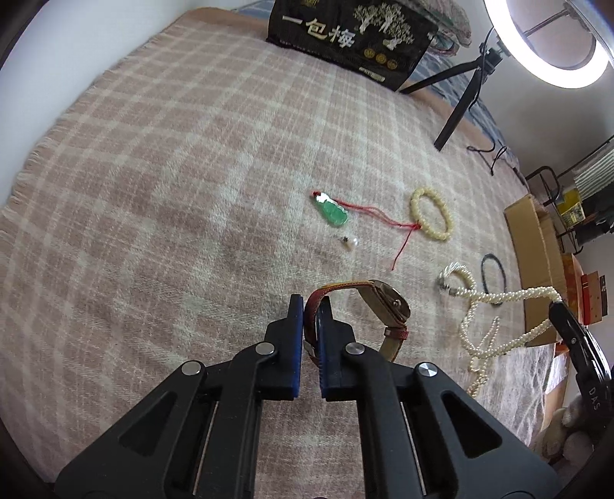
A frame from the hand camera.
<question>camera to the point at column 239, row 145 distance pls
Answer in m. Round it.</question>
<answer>Roughly 0.18 m</answer>
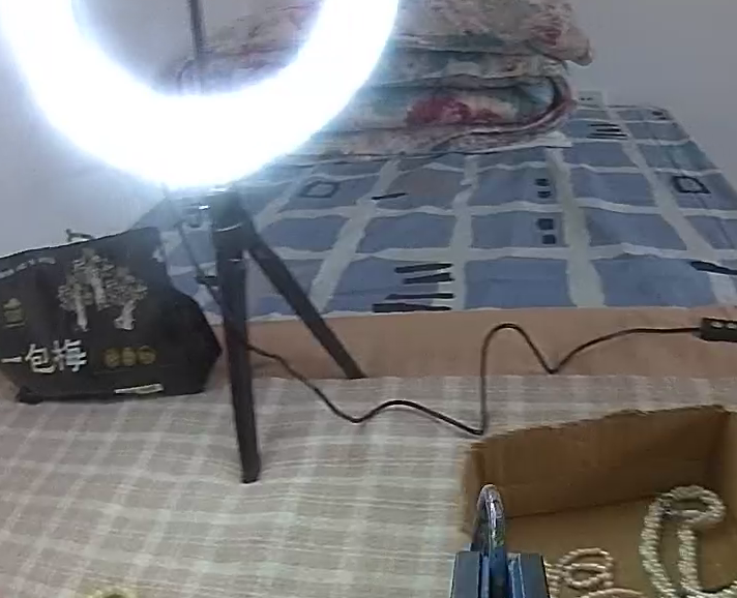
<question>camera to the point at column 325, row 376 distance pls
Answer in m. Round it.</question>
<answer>Roughly 0.53 m</answer>
